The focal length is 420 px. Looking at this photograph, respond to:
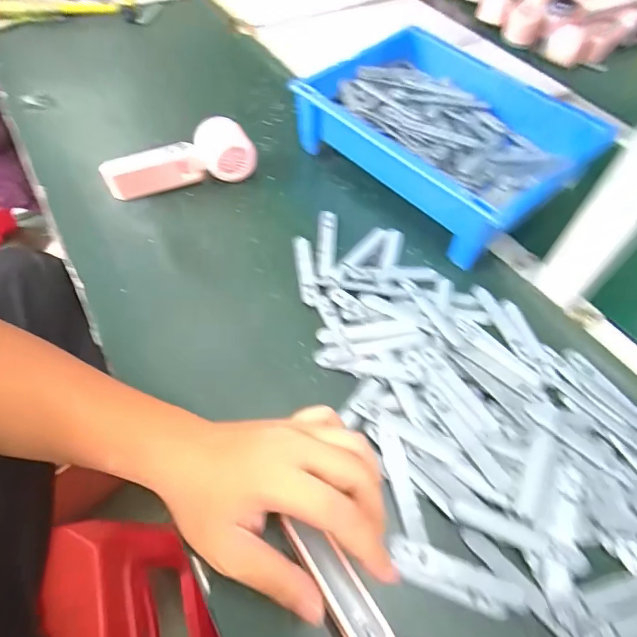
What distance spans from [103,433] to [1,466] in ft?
0.890

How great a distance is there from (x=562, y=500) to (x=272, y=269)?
0.327 metres

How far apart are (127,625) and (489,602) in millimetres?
438

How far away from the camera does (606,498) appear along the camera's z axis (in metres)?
0.324

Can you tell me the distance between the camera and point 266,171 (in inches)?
21.60

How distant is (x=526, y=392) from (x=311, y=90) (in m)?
0.401

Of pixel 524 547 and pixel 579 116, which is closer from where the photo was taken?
pixel 524 547

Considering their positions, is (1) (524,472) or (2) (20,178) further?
(2) (20,178)

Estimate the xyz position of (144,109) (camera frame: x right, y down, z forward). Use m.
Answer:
(-0.272, -0.327, 0.663)

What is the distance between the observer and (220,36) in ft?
2.562

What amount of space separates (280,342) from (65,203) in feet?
1.057

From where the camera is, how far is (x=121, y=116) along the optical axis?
639 millimetres

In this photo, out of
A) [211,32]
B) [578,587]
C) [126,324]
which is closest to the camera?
[578,587]

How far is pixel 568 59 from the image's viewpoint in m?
0.743

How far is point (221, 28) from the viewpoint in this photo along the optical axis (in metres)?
0.794

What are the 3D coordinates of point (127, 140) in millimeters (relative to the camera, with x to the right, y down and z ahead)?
(-272, -254, 603)

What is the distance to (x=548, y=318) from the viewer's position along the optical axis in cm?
42.5

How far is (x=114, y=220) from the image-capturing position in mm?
478

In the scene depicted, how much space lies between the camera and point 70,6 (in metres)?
0.748

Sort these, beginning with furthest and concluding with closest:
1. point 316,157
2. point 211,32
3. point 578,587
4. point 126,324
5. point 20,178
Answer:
1. point 20,178
2. point 211,32
3. point 316,157
4. point 126,324
5. point 578,587

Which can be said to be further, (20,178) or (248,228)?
(20,178)

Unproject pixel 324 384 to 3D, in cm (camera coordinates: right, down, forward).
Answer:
(0.6, 5.9, 37.7)

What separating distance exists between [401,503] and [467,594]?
0.070 m
